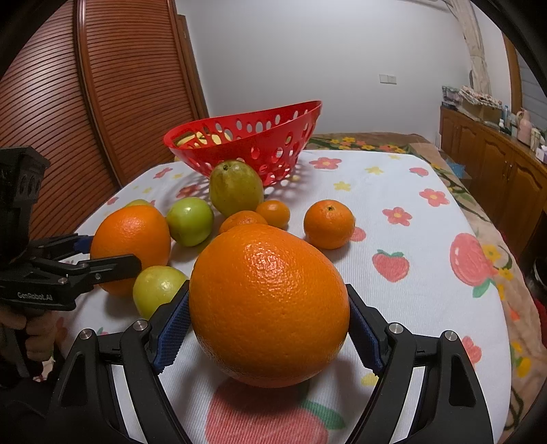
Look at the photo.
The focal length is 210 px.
does the surface at (x=342, y=123) sit closer to the lens than the surface at (x=274, y=289) does
No
From the camera's point of view, which is nearer: the surface at (x=122, y=297) or the surface at (x=318, y=169)?
The surface at (x=122, y=297)
Who's closer to the camera, the surface at (x=304, y=310) or the surface at (x=263, y=106)?
The surface at (x=304, y=310)
How far are the surface at (x=143, y=337) and the surface at (x=122, y=297) from each other?
15.8 cm
From the viewpoint of this shot, is the surface at (x=143, y=337) under 10 cm away?
Yes
